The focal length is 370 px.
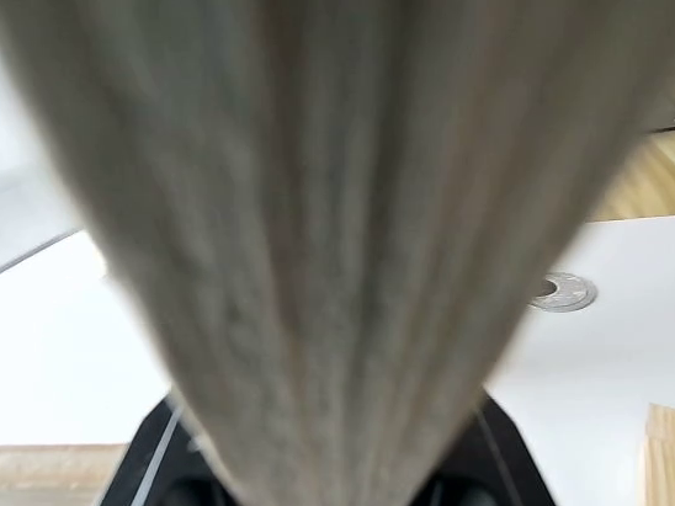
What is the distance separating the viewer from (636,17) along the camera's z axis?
0.04 metres

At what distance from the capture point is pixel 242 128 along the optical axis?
0.04 m

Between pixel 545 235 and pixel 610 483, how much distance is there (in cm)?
22.1

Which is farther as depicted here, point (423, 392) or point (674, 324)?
point (674, 324)

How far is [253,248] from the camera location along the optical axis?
0.05 metres

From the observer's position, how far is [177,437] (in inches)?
2.28

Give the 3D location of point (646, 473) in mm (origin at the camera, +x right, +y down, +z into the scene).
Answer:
(157, 112, 183)

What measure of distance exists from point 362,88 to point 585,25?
0.078 feet

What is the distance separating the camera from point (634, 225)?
0.37 metres

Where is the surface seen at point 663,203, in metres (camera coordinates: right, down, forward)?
(0.344, -0.051, 0.408)

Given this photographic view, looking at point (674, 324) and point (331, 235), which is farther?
point (674, 324)

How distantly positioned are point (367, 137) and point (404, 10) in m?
0.01

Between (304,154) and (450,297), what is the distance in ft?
0.09

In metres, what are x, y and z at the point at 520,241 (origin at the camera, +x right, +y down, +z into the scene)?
(0.023, -0.001, 0.048)

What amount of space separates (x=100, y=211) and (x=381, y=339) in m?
0.04

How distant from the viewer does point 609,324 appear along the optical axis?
279 millimetres

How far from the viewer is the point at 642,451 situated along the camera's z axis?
19.7 cm

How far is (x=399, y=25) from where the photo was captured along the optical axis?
0.134ft

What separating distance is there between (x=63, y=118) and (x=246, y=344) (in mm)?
33

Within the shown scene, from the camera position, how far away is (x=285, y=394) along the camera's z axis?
0.05 m
